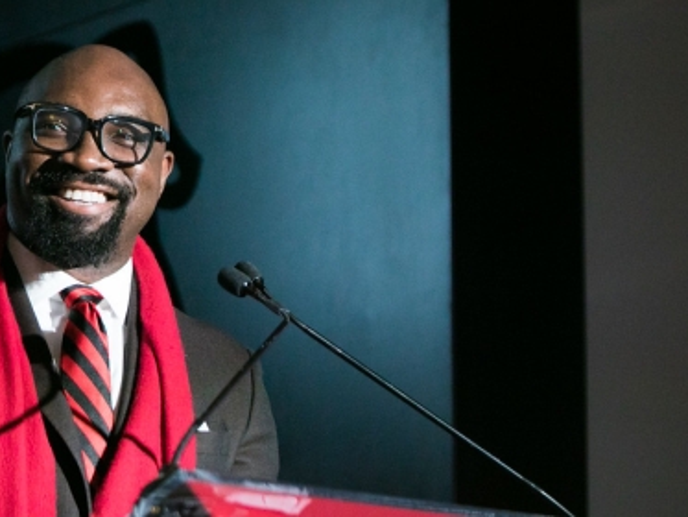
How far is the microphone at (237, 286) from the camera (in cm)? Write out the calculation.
Edge pixels: (232, 265), (173, 472)
Actual size across the line of sight ≈ 19.2 cm
Apparent size = √((232 - 173)² + (472 - 265)²) = 215 px
Focal length ≈ 3750 px
Distance from the camera = focal length · actual size / apparent size = 3750 · 19.2 / 215 = 334.9 cm
